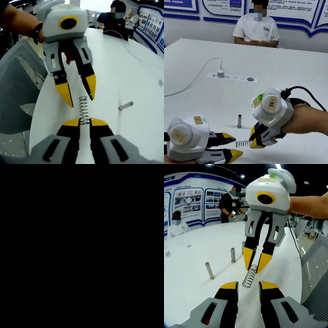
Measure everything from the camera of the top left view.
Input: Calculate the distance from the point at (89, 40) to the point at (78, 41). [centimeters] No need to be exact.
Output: My estimate is 32 cm.
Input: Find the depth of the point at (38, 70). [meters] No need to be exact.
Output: It's about 0.23 m away.
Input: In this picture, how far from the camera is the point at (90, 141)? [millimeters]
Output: It's about 141 mm away.
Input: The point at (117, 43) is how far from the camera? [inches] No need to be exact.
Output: It's about 16 in away.
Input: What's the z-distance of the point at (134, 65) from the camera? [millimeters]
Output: Depth: 293 mm.
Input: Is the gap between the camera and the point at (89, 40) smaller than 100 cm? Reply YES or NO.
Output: YES
